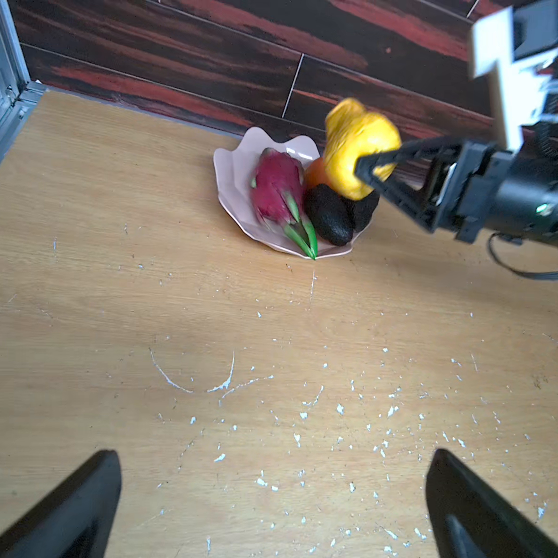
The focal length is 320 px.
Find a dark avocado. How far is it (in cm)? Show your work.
Pixel: (326, 209)
Endpoints: (314, 187), (345, 244)
Size in pixels = √((345 − 314)² + (244 − 187)²) = 65 px
Actual size ≈ 8.4 cm
Depth = focal length × actual size / size in pixels = 320 × 8.4 / 65 = 41.4 cm
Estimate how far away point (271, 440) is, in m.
0.35
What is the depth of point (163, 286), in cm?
40.4
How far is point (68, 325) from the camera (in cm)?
34.8
